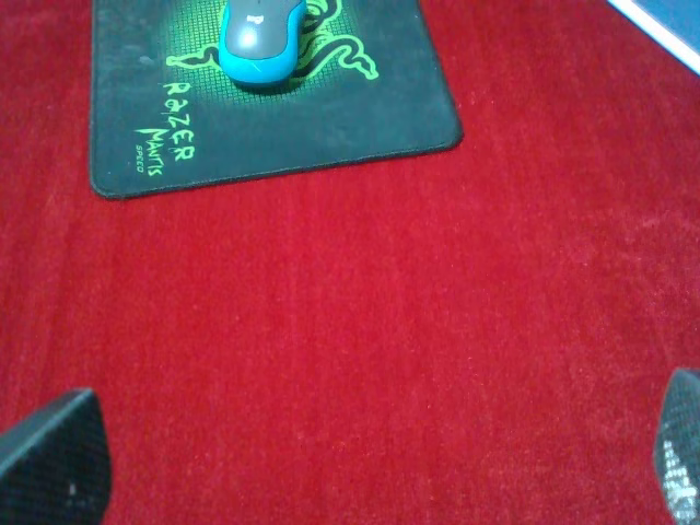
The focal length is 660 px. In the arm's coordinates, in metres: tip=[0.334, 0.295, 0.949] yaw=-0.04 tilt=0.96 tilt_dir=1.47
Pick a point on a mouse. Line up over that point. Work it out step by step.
Mouse: pixel (260, 42)
Going straight down, the gripper lands: below the image
Offset right in the image ≈ -0.050 m
Offset up in the image ≈ 0.325 m
Image right, in the arm's axes = (cos(yaw), sin(yaw)) = (cos(-0.04), sin(-0.04)) = (0.999, -0.040)
Image up, in the arm's axes = (-sin(yaw), cos(yaw)) = (0.040, 0.999)
Move = offset right × image right + offset up × image up = -0.050 × (0.999, -0.040) + 0.325 × (0.040, 0.999) = (-0.037, 0.327) m
Goal = tip + move = (0.334, 0.295) + (-0.037, 0.327) = (0.297, 0.622) m
Length of the move = √((-0.037)² + 0.327²) = 0.329 m
Lined up before moving (within 0.02 m)? 0.329 ≥ 0.02, so no
